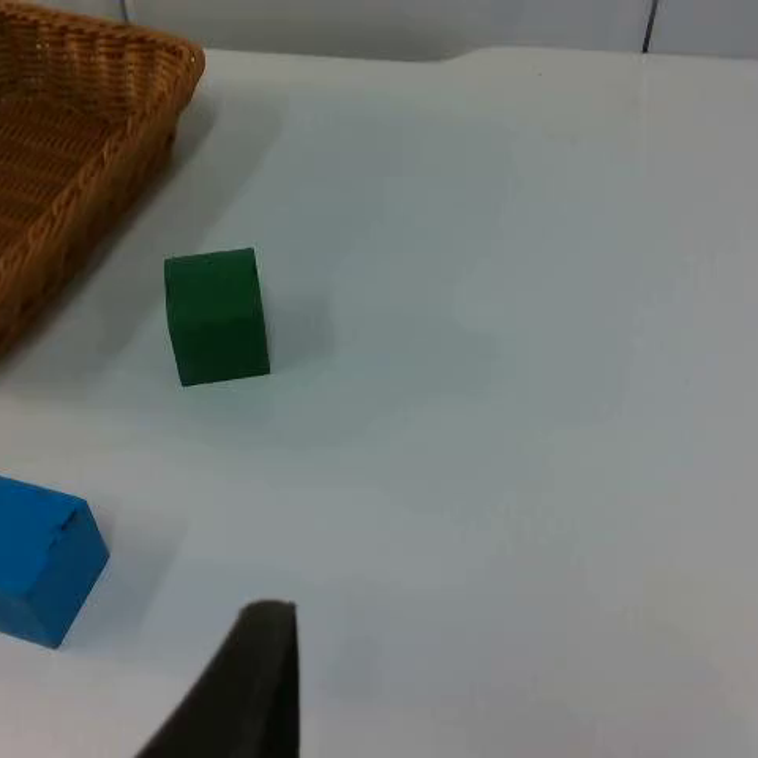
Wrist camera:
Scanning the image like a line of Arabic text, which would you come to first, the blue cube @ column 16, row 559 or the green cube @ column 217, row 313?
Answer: the green cube
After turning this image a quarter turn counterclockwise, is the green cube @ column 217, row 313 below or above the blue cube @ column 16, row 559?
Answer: above
